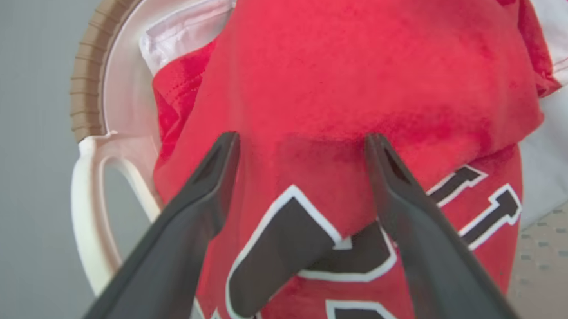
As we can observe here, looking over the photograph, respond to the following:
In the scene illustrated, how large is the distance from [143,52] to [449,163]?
14.4cm

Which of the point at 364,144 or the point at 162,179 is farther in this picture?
the point at 162,179

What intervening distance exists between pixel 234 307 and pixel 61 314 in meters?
0.285

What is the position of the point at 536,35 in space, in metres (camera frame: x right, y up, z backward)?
(0.134, 0.065, -0.153)

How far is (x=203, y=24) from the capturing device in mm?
163

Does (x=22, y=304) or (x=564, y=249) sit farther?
(x=22, y=304)

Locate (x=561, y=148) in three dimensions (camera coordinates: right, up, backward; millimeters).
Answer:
(171, 6, -183)

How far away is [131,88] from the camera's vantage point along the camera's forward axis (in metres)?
0.149

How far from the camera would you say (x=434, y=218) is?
7.1cm

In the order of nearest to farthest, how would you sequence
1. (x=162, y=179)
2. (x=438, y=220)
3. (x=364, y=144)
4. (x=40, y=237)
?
(x=438, y=220) < (x=364, y=144) < (x=162, y=179) < (x=40, y=237)

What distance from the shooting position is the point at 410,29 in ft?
0.337

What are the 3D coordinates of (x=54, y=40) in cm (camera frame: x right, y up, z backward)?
(-22.8, 11.8, -30.0)

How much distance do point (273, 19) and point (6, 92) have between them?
0.341 meters

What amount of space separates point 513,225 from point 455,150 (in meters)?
0.041

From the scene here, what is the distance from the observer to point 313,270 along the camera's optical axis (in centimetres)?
10.7

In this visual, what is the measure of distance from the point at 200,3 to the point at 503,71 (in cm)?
14.2

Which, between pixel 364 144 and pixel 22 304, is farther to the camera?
pixel 22 304

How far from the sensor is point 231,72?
4.44 inches

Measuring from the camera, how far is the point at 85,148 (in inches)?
5.03

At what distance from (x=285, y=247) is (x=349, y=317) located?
0.034 meters

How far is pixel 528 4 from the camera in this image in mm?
148

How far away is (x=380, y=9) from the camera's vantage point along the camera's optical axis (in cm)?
10.2

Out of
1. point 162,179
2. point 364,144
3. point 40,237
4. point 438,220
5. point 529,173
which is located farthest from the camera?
point 40,237
